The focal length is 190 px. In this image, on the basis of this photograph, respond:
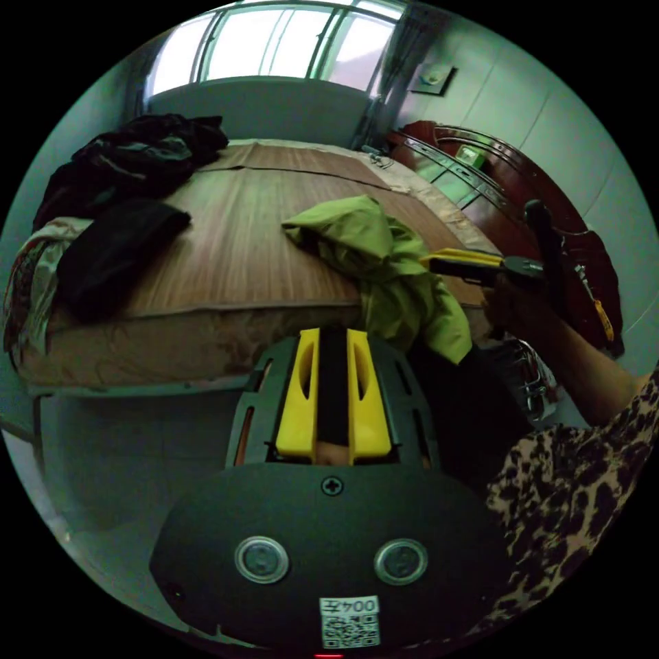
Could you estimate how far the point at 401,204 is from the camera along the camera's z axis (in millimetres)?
910

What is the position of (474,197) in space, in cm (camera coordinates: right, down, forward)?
(101.3, -98.3, 92.6)

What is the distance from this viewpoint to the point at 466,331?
415 mm

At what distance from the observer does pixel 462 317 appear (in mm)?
434

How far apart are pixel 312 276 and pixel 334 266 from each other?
2.62 inches

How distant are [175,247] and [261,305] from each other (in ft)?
1.072

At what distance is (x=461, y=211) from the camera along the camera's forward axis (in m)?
0.985

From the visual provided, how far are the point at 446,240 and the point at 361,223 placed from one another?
688mm

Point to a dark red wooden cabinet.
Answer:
(507, 186)

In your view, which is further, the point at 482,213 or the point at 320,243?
the point at 482,213

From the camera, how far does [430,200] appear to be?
3.539ft

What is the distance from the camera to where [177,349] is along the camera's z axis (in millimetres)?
330

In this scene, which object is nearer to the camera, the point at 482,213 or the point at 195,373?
the point at 195,373

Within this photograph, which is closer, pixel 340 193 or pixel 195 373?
pixel 195 373

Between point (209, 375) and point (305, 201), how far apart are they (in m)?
0.686

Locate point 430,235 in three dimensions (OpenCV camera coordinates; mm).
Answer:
(468, -475, 777)

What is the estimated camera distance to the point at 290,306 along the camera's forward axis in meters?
0.384

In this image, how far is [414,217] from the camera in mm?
847
